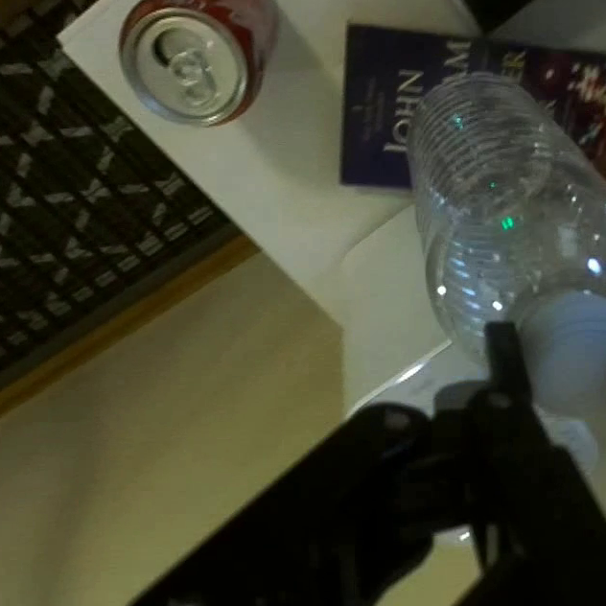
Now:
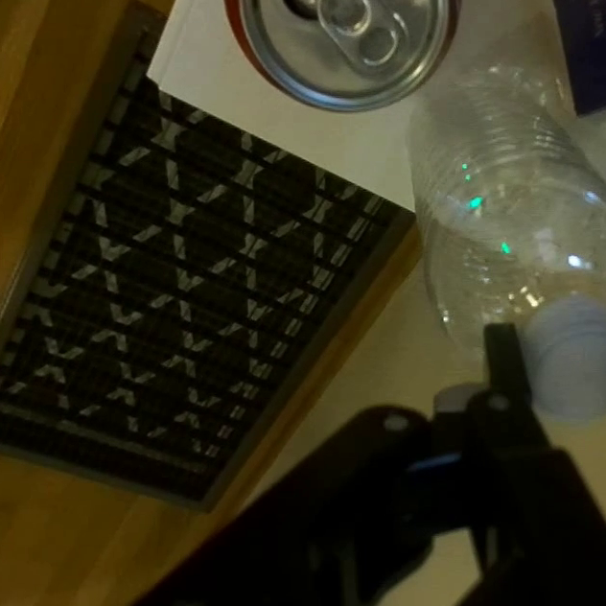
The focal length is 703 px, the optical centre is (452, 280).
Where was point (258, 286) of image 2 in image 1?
[86, 229]
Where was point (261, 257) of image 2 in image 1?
[99, 204]
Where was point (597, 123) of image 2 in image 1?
[354, 193]
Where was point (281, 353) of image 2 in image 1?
[83, 297]
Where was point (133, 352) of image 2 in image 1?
out of view
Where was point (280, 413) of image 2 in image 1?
[58, 354]
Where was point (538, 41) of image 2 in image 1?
[334, 127]
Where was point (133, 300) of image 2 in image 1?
out of view
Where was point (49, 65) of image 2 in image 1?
out of view
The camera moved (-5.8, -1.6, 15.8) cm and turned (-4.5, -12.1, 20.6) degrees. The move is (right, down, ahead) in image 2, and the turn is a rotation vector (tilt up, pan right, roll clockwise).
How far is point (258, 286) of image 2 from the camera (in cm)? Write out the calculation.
In image 1: (86, 229)
Lens distortion: small
Corrected for the turn = (86, 229) rotated by (4.5, 12.1, -20.6) degrees = (251, 277)
Disparity in y = 277 - 286 = -9 px, too small to triangulate
Depth by eye: about 118.4 cm
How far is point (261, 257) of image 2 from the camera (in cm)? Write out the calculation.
In image 1: (99, 204)
Lens distortion: small
Corrected for the turn = (99, 204) rotated by (4.5, 12.1, -20.6) degrees = (252, 252)
Disparity in x = 252 - 261 = -9 px, too small to triangulate
Depth by eye: about 115.7 cm
